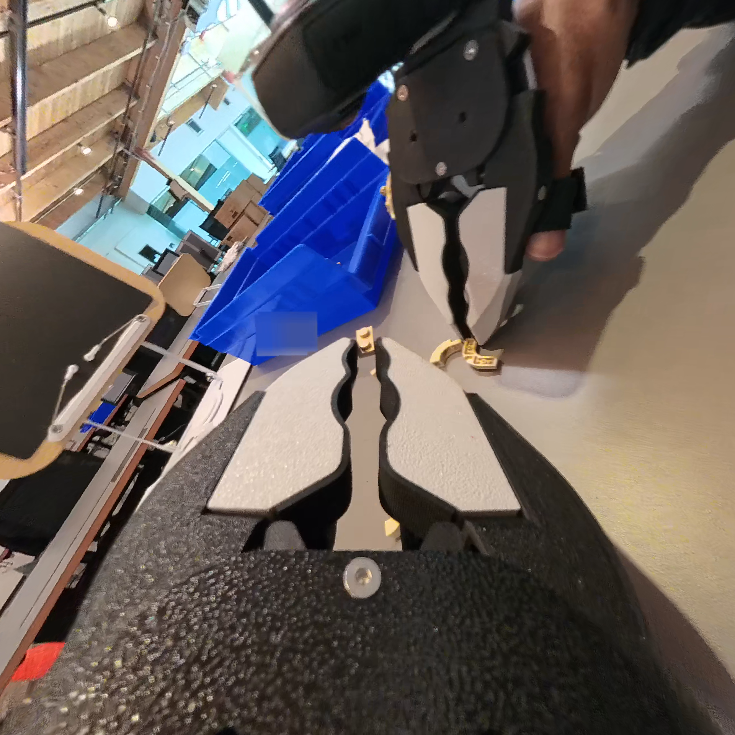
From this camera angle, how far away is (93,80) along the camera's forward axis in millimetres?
4323

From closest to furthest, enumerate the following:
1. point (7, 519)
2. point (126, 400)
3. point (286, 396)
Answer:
point (286, 396), point (7, 519), point (126, 400)

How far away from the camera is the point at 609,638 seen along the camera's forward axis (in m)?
0.046

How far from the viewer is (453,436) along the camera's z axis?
0.080m

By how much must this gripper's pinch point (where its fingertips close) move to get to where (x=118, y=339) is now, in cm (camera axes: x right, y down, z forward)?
(-38.7, -3.2, 33.8)

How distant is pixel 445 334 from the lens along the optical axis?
0.236 meters

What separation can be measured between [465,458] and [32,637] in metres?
1.762

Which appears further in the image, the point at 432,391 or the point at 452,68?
the point at 452,68

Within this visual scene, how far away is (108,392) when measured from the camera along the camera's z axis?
1931 millimetres

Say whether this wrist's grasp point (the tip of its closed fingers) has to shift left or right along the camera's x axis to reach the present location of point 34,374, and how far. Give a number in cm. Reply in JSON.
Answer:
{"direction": "left", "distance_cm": 45.8}

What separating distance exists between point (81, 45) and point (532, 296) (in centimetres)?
654.5

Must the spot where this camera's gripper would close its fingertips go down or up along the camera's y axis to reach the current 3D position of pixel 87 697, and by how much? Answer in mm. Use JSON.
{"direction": "down", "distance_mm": 51}

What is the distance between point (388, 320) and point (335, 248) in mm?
250

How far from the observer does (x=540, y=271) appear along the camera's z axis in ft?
0.677

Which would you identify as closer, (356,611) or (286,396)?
(356,611)

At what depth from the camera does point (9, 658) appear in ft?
3.345

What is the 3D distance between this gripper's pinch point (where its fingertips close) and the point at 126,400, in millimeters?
3830

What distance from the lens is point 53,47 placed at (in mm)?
3550

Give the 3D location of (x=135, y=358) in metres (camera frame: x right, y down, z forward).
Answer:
(-1.622, -0.063, 2.154)

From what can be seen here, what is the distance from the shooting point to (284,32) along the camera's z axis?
0.088 m

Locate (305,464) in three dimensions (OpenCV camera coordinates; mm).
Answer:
(-14, 23, 72)

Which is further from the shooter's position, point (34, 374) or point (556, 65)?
point (34, 374)

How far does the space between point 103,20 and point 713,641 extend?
22.113 feet

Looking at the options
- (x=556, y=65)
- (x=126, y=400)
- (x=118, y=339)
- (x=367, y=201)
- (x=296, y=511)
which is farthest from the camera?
(x=126, y=400)

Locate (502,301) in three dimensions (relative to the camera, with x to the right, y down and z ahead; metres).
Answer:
(0.075, -0.036, 0.171)

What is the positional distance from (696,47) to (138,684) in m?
0.407

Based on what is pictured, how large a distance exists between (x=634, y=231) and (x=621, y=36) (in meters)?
0.088
